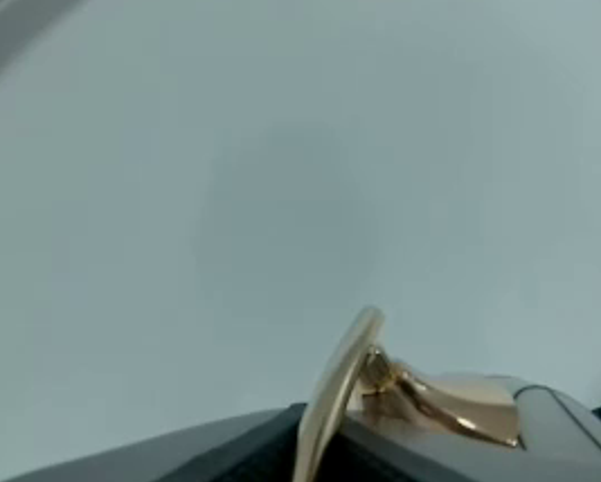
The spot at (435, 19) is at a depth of 591mm.
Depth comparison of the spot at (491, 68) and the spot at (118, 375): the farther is the spot at (491, 68).
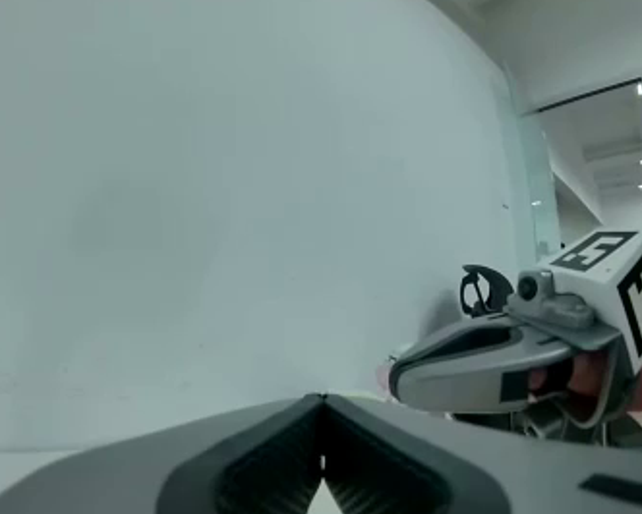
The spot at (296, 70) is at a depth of 709mm.
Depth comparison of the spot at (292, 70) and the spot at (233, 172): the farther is the spot at (292, 70).
